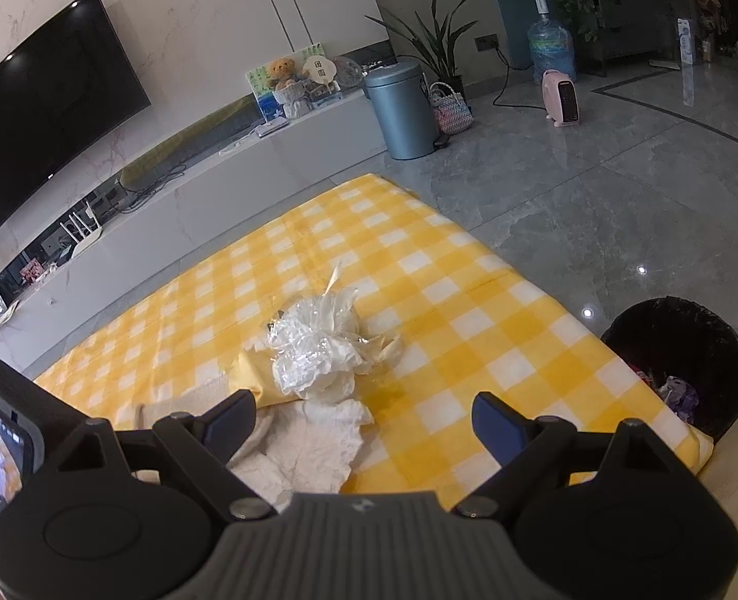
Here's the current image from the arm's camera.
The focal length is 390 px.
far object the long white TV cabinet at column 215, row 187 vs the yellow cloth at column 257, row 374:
long white TV cabinet
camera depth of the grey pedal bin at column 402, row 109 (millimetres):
1427
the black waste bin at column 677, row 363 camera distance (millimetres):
445
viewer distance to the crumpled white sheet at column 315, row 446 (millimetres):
265
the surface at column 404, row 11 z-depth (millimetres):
1591
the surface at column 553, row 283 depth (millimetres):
850
